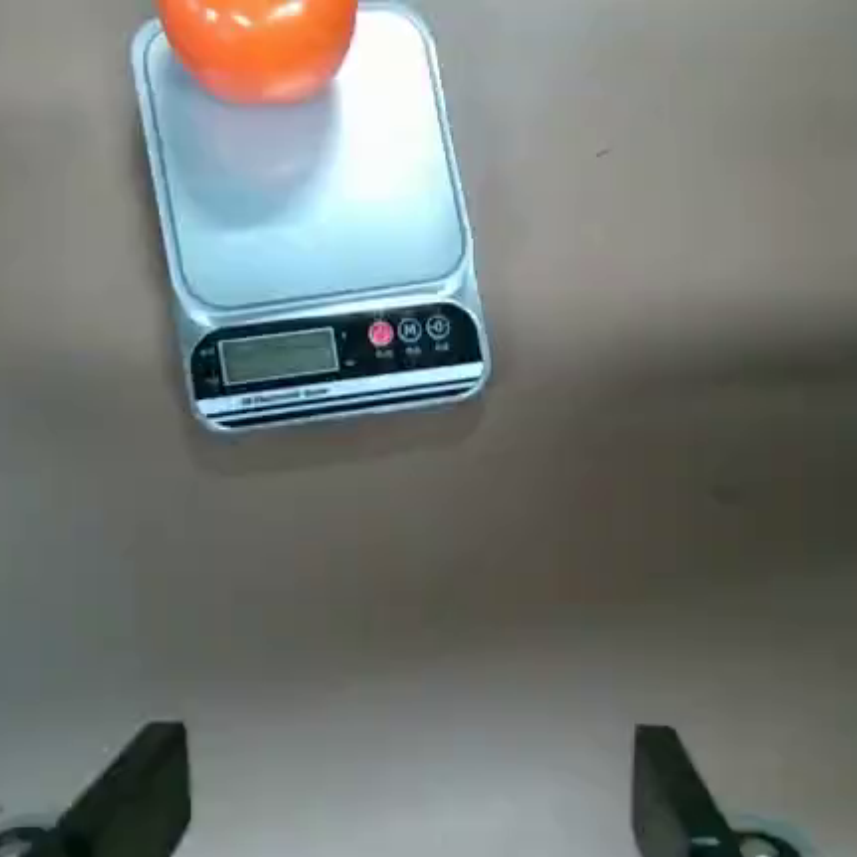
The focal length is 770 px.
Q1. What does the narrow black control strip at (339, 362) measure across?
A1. 3.2cm

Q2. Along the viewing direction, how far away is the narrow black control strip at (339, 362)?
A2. 37.8cm

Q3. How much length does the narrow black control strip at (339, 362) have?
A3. 13.9cm

